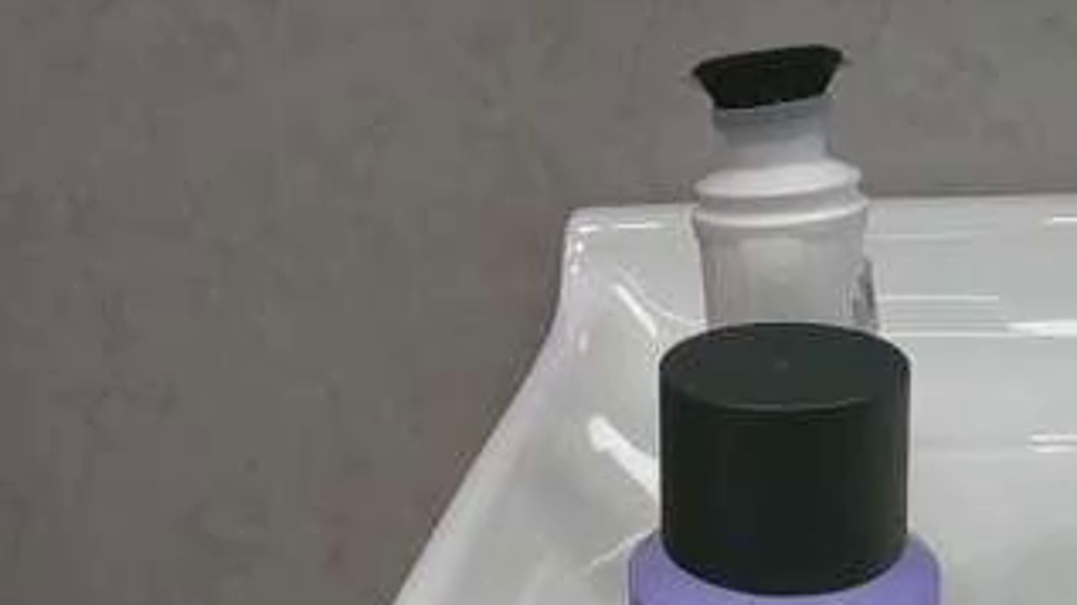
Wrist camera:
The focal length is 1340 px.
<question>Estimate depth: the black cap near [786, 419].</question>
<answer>The black cap near [786, 419] has a depth from the camera of 17.0cm.</answer>
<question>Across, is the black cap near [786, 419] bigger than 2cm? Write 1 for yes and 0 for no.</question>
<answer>1</answer>
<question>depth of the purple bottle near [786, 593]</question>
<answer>The camera sees the purple bottle near [786, 593] at a depth of 17.3cm.</answer>
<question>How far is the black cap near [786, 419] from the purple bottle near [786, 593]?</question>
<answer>The estimated distance from the purple bottle near [786, 593] to the black cap near [786, 419] is 2.2cm.</answer>
